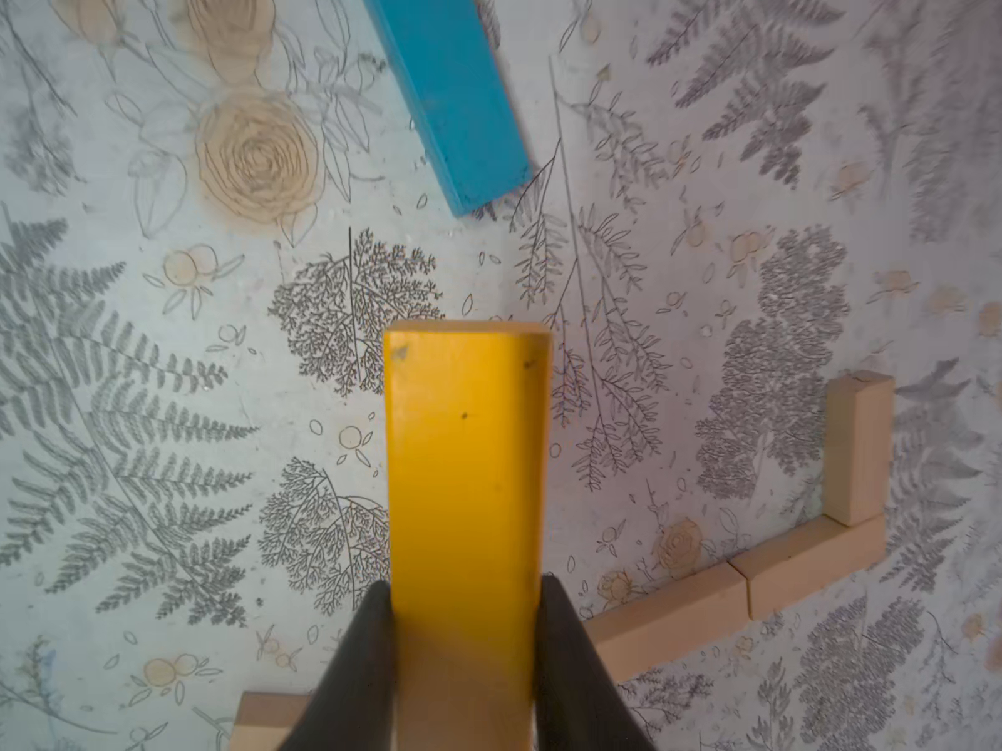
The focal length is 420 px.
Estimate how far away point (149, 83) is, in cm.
13.2
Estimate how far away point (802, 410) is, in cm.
22.1
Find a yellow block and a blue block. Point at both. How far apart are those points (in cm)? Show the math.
Yellow block: at (465, 373), depth ≈ 7.2 cm
Blue block: at (432, 35), depth ≈ 13.4 cm
Gap across the image ≈ 10.0 cm
Depth gap = 13.4 − 7.2 = 6.2 cm
Straight-line distance = √(gap across the image² + depth gap²) = √(10.0² + 6.2²) = 11.8 cm
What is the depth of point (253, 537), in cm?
17.2
